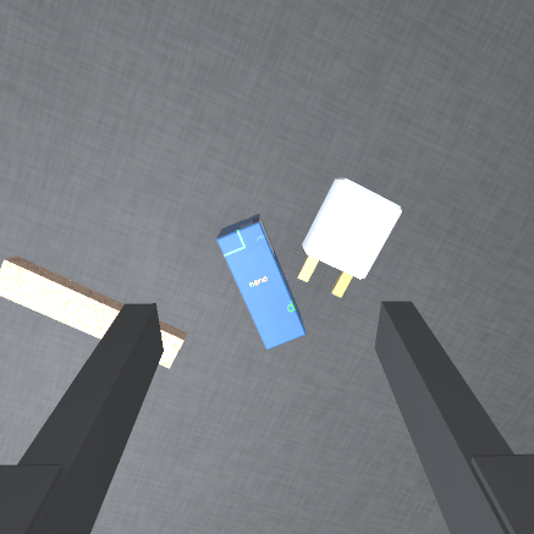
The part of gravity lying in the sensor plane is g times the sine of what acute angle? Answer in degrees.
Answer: 16 degrees
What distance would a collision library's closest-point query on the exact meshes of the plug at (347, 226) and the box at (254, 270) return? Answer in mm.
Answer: 7mm
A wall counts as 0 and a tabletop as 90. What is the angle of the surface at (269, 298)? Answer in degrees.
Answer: 90 degrees
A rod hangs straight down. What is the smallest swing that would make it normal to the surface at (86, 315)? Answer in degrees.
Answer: 0 degrees
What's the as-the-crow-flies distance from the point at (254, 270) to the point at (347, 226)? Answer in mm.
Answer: 55mm
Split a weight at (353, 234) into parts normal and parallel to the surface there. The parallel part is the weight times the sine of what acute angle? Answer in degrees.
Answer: 0 degrees
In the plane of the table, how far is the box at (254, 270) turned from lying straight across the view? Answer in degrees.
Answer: 68 degrees
